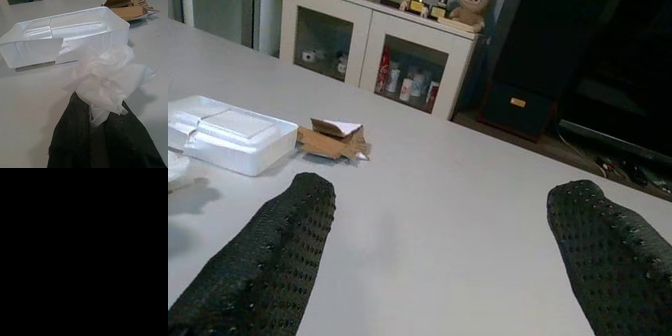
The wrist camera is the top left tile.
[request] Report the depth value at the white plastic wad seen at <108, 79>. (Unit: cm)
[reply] About 8 cm.
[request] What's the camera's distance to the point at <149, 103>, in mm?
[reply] Estimated at 99 mm.
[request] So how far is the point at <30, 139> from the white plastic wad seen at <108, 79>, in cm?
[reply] The distance is about 6 cm.
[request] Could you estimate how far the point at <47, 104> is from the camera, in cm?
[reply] Approximately 11 cm.
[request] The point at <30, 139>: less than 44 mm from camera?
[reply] no
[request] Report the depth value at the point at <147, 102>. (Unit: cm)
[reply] Looks like 10 cm.
